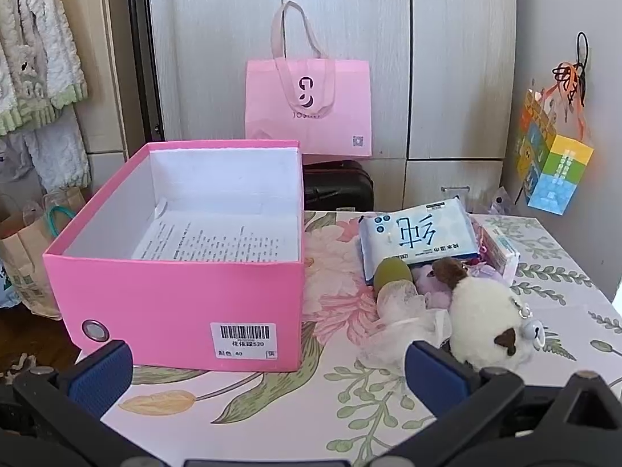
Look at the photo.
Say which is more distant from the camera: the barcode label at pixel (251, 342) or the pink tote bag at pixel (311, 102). That would be the pink tote bag.
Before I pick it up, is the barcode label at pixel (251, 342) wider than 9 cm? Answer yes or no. no
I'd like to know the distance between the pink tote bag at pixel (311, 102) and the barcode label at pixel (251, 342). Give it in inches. 32.2 in or so.
